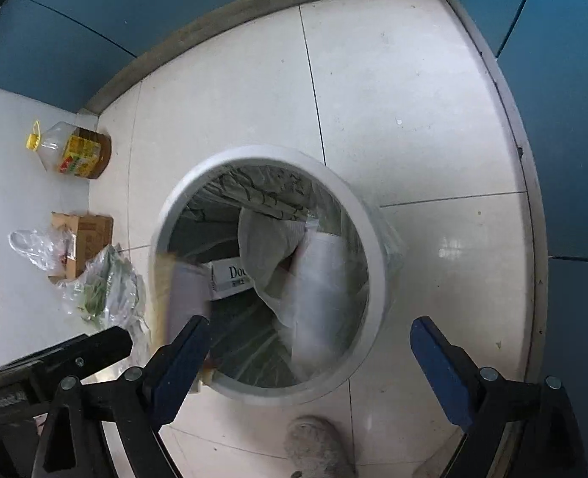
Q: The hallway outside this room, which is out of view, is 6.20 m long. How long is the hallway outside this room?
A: The hallway is 6.20 m long.
Q: Hey, which is nearer the camera, the spot at pixel (231, 276) or point (110, 98)?
A: The spot at pixel (231, 276)
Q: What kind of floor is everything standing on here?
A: Everything is standing on a pale tiled floor.
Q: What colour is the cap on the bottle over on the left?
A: The bottle's cap is yellow.
Q: How far from point (343, 365) is the cardboard box at pixel (85, 234)?
A: 29.8 inches
Q: How far does the cardboard box at pixel (85, 234) lie from the point of view of this shot?
A: 23.2 inches
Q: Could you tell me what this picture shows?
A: It shows a view from above of a round, light-coloured bin lined with a plastic bag and holding some discarded items, with a bottle, a cardboard box and plastic bags to the left and dark gripper fingers at the bottom.
Q: In three-dimensional space, how far apart are point (192, 239) and the spot at pixel (231, 276)?
A: 2.6 inches
